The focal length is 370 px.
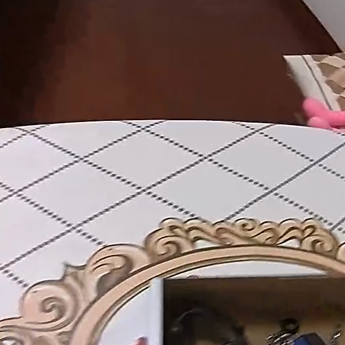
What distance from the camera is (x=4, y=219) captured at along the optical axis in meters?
0.27

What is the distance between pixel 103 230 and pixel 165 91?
85.2cm

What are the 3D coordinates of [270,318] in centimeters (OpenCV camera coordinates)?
(6.8, 9.7, 23.2)

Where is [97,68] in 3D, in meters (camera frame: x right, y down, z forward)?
(-0.229, -0.333, 1.126)

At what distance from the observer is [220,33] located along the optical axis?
51.74 inches

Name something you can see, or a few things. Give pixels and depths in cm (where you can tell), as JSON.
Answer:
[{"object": "black band", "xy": [199, 320]}, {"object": "small dark ring", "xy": [287, 323]}, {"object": "table", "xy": [30, 194], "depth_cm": 28.8}]

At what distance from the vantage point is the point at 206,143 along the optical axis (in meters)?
0.33

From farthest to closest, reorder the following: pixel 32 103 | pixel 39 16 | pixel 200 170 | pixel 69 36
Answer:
pixel 39 16, pixel 69 36, pixel 32 103, pixel 200 170

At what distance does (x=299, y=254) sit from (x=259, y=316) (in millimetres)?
69

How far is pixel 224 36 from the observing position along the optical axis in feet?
4.25

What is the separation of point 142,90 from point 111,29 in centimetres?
37.1

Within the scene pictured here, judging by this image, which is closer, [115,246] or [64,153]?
[115,246]

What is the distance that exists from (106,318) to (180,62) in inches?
41.20

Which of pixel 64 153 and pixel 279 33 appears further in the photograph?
pixel 279 33

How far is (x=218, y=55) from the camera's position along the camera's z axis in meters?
1.22

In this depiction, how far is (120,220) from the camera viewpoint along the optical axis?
28.0 centimetres

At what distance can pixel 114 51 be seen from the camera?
1.19 metres

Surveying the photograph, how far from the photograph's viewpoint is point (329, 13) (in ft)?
3.97
